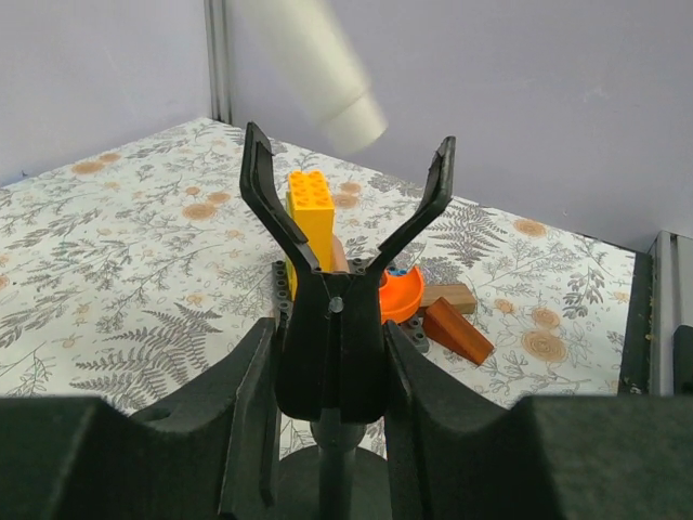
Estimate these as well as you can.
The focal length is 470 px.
the point at <633, 312> camera range	48.5 cm.
the point at <531, 499> camera range	4.0 cm.
the point at <77, 138> camera range	64.6 cm.
the point at <469, 51> camera range	62.4 cm.
the point at <106, 63> camera range	64.7 cm.
the point at <564, 486> camera range	3.5 cm.
viewer distance to the point at <252, 182>	12.1 cm.
